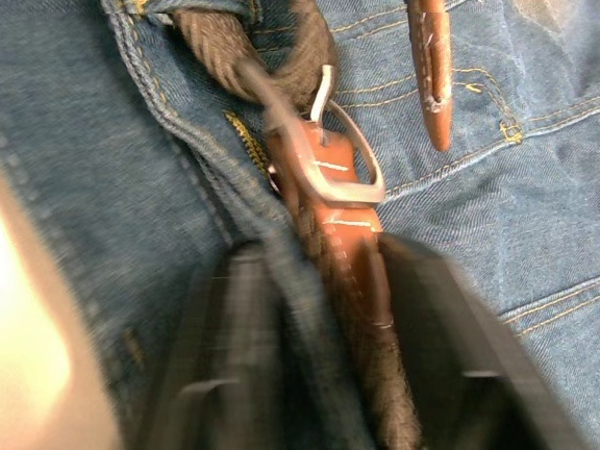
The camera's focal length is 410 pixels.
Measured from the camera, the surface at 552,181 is 20 centimeters away.
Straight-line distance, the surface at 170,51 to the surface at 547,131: 19 centimeters.
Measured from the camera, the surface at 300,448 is 9 centimeters away.
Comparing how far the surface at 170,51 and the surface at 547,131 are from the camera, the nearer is the surface at 170,51.
